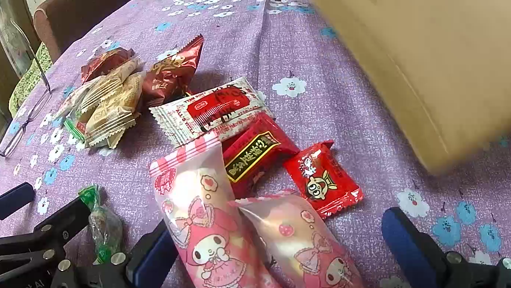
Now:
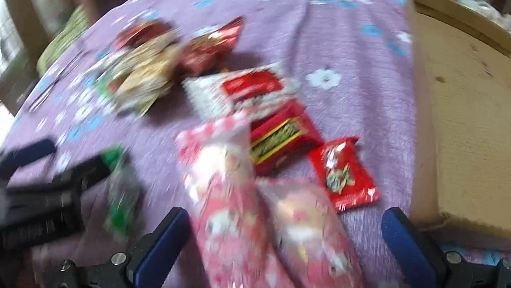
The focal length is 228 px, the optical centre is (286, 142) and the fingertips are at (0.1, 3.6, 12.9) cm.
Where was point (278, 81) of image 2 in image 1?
[244, 96]
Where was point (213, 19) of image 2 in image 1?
[173, 41]
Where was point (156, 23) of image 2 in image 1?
[117, 53]
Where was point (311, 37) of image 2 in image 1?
[272, 47]
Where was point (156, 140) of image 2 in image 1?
[130, 172]
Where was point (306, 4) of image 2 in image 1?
[263, 15]
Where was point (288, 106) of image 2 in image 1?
[258, 120]
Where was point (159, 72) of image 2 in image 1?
[124, 102]
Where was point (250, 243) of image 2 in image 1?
[242, 266]
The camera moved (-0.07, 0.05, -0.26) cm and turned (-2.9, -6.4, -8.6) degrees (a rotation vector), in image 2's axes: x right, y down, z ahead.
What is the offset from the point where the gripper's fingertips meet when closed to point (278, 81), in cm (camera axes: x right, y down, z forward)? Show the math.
In image 1: (244, 96)
Lens distortion: small
Corrected for the turn = (244, 96) rotated by (2.9, 6.4, 8.6) degrees = (278, 81)
Shift in x = 278 - 278 = 0 px, too small to triangulate
Depth ≈ 14.6 cm
Right of the camera = (x - centre x) · depth / focal length = (278 - 286) · 14.6 / 228 = -0.5 cm
Down from the camera = (y - centre y) · depth / focal length = (81 - 142) · 14.6 / 228 = -3.9 cm
Offset = (right, down, depth) - fingertips = (-0.5, -3.9, 14.6) - (0.1, 3.6, 12.9) = (-0.6, -7.5, 1.7) cm
Between the fingers? no
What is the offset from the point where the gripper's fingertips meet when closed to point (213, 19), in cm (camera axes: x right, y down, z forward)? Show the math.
In image 1: (173, 41)
Lens distortion: too large to triangulate
Depth ≈ 23.6 cm
Right of the camera ≈ -8.8 cm
Down from the camera ≈ -14.8 cm
Offset = (right, down, depth) - fingertips = (-8.8, -14.8, 23.6) - (0.1, 3.6, 12.9) = (-8.9, -18.4, 10.7) cm
Between the fingers? no
